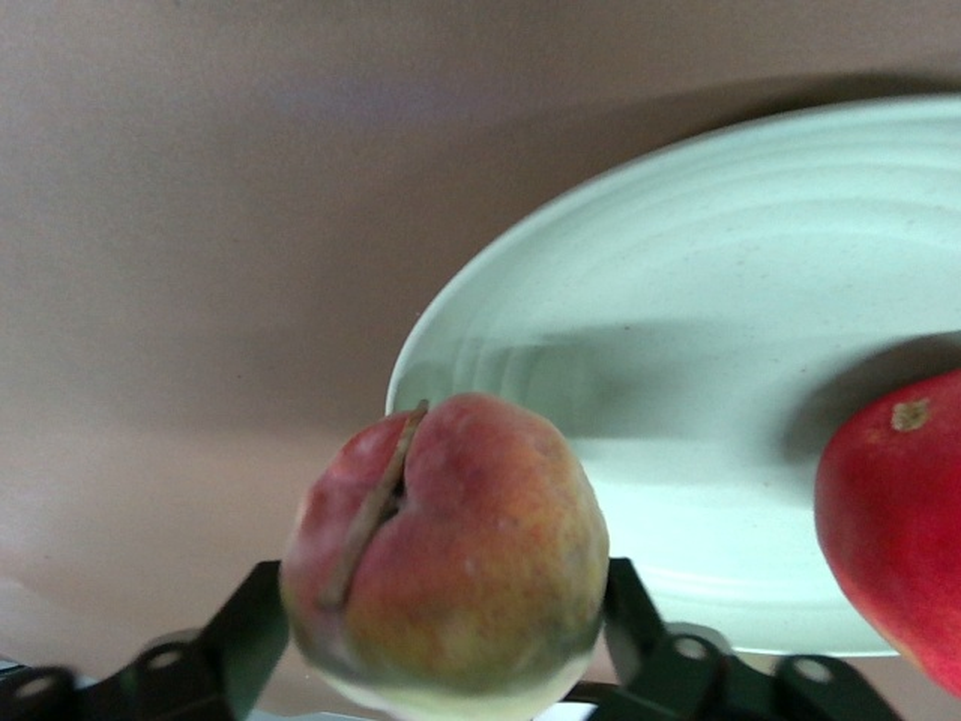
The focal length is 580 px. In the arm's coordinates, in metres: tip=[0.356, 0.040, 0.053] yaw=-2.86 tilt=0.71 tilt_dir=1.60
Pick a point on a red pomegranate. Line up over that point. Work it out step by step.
Red pomegranate: pixel (901, 518)
Where the gripper would land: (483, 424)
Gap right in the image: about 0.103 m
Gap up in the image: about 0.043 m, ignoring height (the point only appears below the landing spot because of the viewpoint)
Image right, in the arm's axes = (cos(yaw), sin(yaw)) = (cos(-2.86), sin(-2.86)) = (-0.961, -0.278)
Image up, in the arm's axes = (-sin(yaw), cos(yaw)) = (0.278, -0.961)
Move = gap right * image right + gap up * image up = 0.103 * (-0.961, -0.278) + 0.043 * (0.278, -0.961) = (-0.087, -0.070) m
New position = tip + move = (0.356, 0.040) + (-0.087, -0.070) = (0.269, -0.030) m
Length of the move = sqrt((-0.087)^2 + (-0.070)^2) = 0.112 m
Lined up before the move (within 0.02 m)? 0.112 >= 0.02, so no
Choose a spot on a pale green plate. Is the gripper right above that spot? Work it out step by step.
Pale green plate: pixel (721, 376)
Where the gripper would land: (483, 424)
Gap right in the image: about 0.069 m
Gap up in the image: about 0.039 m
Image right, in the arm's axes = (cos(yaw), sin(yaw)) = (cos(-2.86), sin(-2.86)) = (-0.961, -0.278)
Image up, in the arm's axes = (-sin(yaw), cos(yaw)) = (0.278, -0.961)
Move = gap right * image right + gap up * image up = 0.069 * (-0.961, -0.278) + 0.039 * (0.278, -0.961) = (-0.055, -0.057) m
New position = tip + move = (0.356, 0.040) + (-0.055, -0.057) = (0.301, -0.017) m
Length of the move = sqrt((-0.055)^2 + (-0.057)^2) = 0.079 m
Lined up (within 0.02 m)? 0.079 >= 0.02, so no
